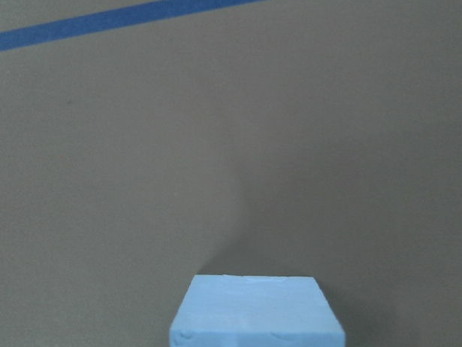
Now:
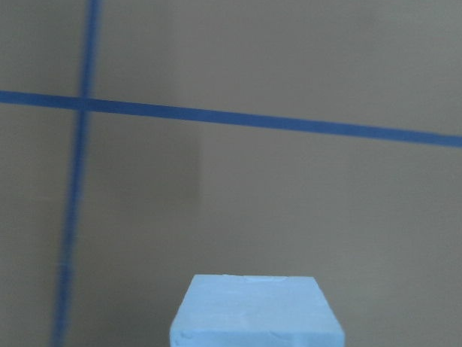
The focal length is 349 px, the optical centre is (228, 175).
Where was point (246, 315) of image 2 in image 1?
moved
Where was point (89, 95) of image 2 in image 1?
out of view
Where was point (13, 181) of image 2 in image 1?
[413, 103]
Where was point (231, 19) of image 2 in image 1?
out of view
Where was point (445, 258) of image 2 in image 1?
out of view
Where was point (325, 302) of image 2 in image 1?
moved
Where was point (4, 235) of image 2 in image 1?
[415, 197]
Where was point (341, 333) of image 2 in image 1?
moved
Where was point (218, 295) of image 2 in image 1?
moved
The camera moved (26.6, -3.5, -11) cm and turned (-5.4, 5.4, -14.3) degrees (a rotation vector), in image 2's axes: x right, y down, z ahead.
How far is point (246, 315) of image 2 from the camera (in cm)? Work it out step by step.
Same point in image 1: it moved, so can't triangulate
Estimated depth ≈ 14.8 cm
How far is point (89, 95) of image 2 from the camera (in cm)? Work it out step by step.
Same point in image 1: out of view, so can't triangulate
Estimated depth ≈ 28.5 cm
